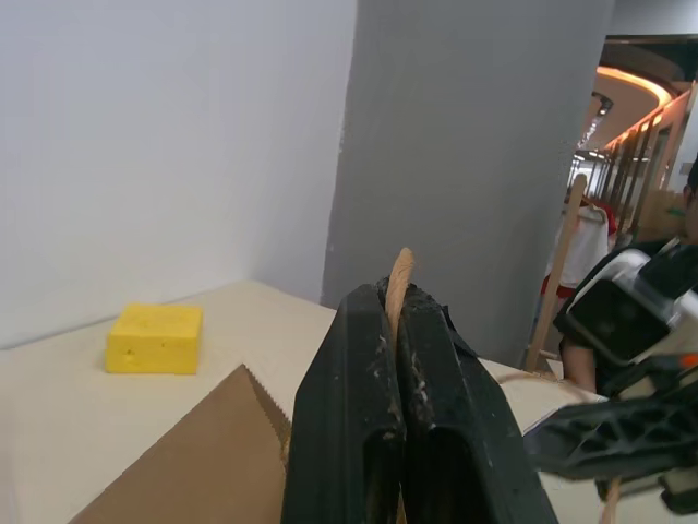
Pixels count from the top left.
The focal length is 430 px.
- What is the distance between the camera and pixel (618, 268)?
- 200 millimeters.
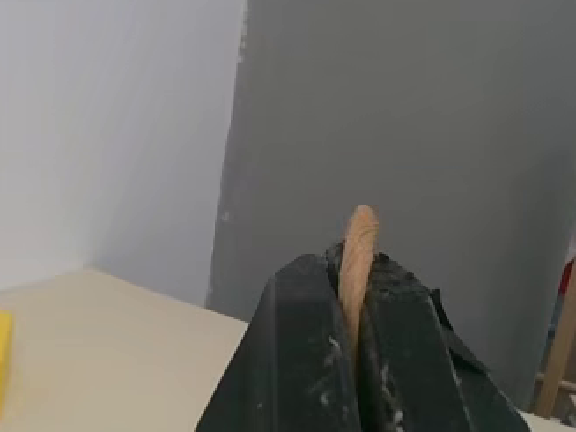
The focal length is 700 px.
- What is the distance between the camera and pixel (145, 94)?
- 834 millimeters.
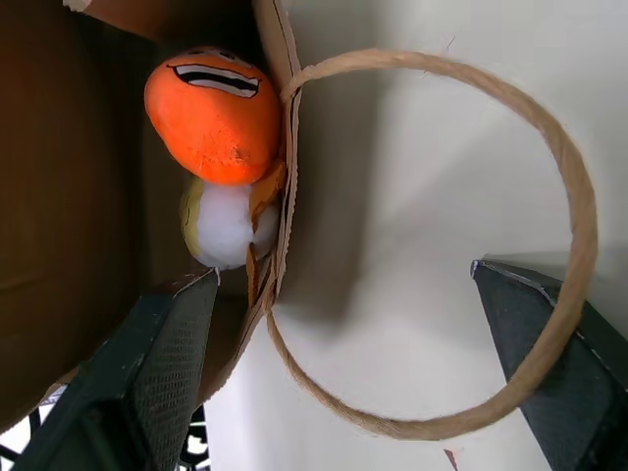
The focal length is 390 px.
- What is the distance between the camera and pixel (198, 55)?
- 133 millimeters.
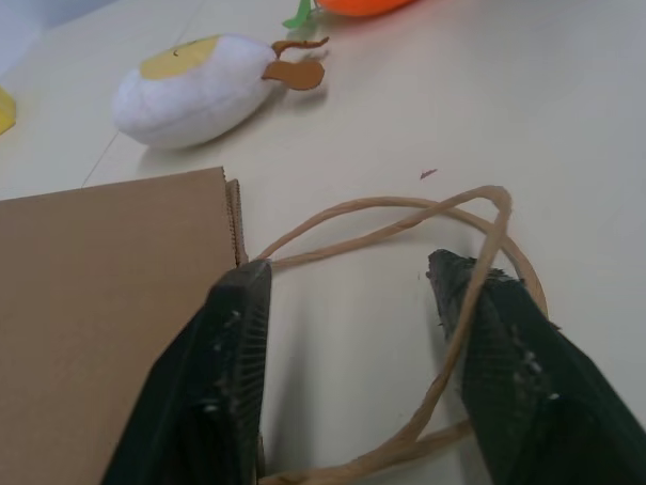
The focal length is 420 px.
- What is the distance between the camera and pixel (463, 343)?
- 85 millimeters.
